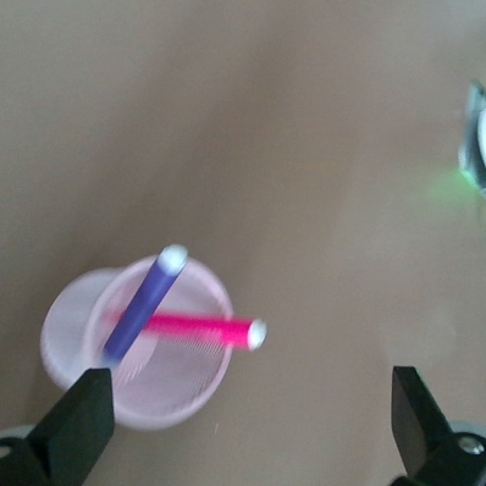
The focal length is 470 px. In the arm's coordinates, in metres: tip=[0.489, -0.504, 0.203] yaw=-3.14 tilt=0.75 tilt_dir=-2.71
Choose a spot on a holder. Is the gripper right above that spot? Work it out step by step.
Holder: pixel (72, 321)
Spot straight below the gripper: (124, 350)
Gap right in the image ≈ -0.006 m
Gap up in the image ≈ 0.013 m
Image right, in the arm's axes = (cos(yaw), sin(yaw)) = (cos(-3.14), sin(-3.14)) = (-1.000, -0.002)
Image up, in the arm's axes = (-sin(yaw), cos(yaw)) = (0.002, -1.000)
Move = gap right · image right + gap up · image up = -0.006 · (-1.000, -0.002) + 0.013 · (0.002, -1.000) = (0.006, -0.013) m
Target = tip + move = (0.489, -0.504) + (0.006, -0.013) = (0.495, -0.517) m
Distance to move = √(0.006² + (-0.013)²) = 0.014 m
Lined up (within 0.02 m)? 0.014 < 0.02, so yes
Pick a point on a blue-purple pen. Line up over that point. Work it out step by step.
Blue-purple pen: pixel (143, 307)
Spot straight below the gripper: (124, 350)
Gap right in the image ≈ -0.001 m
Gap up in the image ≈ 0.023 m
Image right, in the arm's axes = (cos(yaw), sin(yaw)) = (cos(-3.14), sin(-3.14)) = (-1.000, -0.002)
Image up, in the arm's axes = (-sin(yaw), cos(yaw)) = (0.002, -1.000)
Move = gap right · image right + gap up · image up = -0.001 · (-1.000, -0.002) + 0.023 · (0.002, -1.000) = (0.001, -0.023) m
Target = tip + move = (0.489, -0.504) + (0.001, -0.023) = (0.490, -0.527) m
Distance to move = √(0.001² + (-0.023)²) = 0.023 m
Lined up before moving (within 0.02 m)? 0.023 ≥ 0.02, so no
